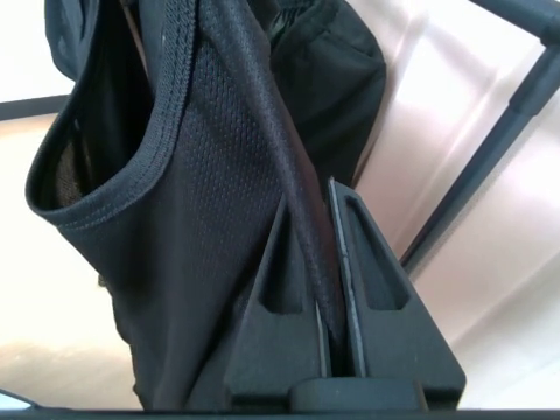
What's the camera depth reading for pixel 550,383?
From the look of it, pixel 550,383 is 52.2 cm from the camera.
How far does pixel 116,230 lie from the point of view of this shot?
The depth at pixel 116,230 is 13.2 cm.
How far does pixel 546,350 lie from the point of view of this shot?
The picture puts pixel 546,350 at a depth of 52.4 cm.
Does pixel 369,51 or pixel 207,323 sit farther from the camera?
Comparing how far pixel 369,51 and pixel 207,323 are from the camera, the farther is pixel 369,51.
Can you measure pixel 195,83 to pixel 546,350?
The vector from pixel 195,83 to pixel 546,350 has a length of 63.2 cm.
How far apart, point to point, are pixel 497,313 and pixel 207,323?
In the real scene, pixel 497,313 and pixel 207,323 are separated by 61.9 cm, point to point.
